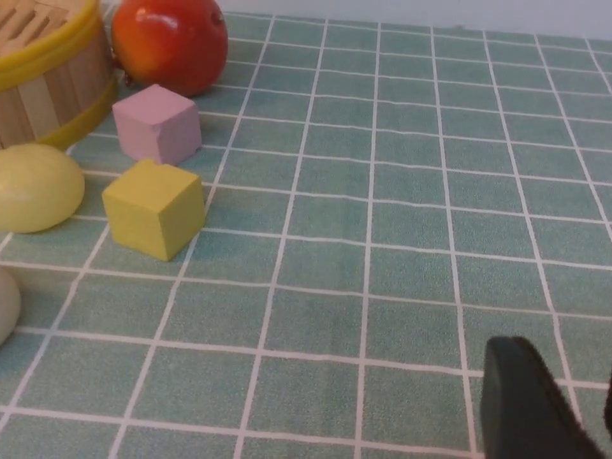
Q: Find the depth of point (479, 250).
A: Roughly 0.318 m from the viewpoint.
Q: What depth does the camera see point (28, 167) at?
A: Roughly 0.305 m from the viewpoint.
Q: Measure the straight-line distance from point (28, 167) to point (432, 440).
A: Somewhere around 0.237 m.
